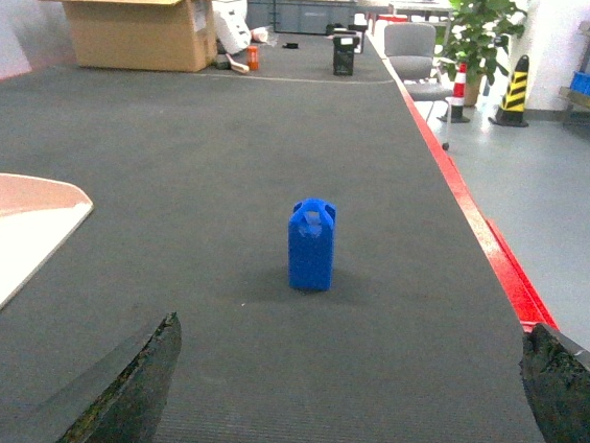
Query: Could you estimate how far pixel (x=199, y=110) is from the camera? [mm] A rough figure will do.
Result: Somewhere near 1144 millimetres.
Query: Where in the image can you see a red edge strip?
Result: (x=495, y=250)
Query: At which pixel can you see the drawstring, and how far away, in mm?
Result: I can't answer that: there isn't a drawstring in the photo.
